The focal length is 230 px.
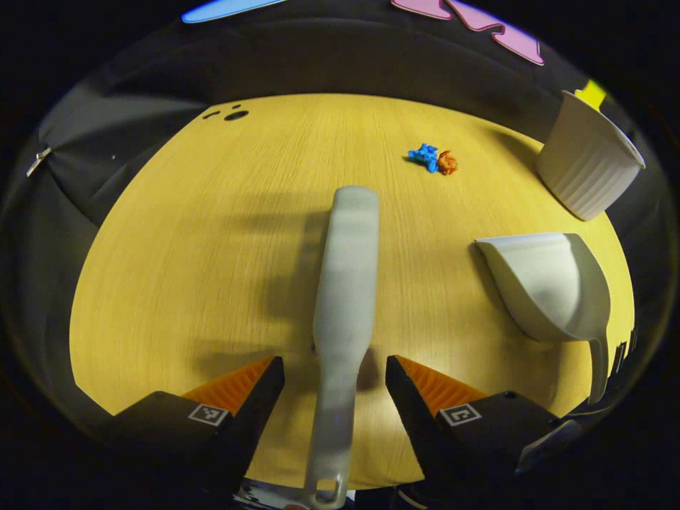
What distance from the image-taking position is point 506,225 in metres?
0.23

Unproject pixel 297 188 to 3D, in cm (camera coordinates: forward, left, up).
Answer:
(24.2, 4.7, 8.6)

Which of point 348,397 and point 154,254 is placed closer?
point 348,397

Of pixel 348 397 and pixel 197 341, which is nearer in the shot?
pixel 348 397

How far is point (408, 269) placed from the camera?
0.644 feet

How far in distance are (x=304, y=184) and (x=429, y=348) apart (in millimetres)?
227

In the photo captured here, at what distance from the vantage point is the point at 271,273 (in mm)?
188

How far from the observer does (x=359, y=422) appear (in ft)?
0.41

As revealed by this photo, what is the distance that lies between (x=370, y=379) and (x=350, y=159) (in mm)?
280

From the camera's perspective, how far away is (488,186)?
266mm

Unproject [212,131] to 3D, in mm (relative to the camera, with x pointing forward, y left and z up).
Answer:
(326, 243, 275)

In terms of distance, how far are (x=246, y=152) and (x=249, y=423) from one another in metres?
0.34

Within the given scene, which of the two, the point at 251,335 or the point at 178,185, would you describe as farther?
the point at 178,185

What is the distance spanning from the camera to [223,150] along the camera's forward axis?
28.5 centimetres

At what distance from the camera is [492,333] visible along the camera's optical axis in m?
0.16

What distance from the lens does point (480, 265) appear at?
0.657 feet

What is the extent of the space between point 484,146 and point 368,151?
0.877 feet

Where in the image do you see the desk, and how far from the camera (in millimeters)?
(175, 270), 182 millimeters
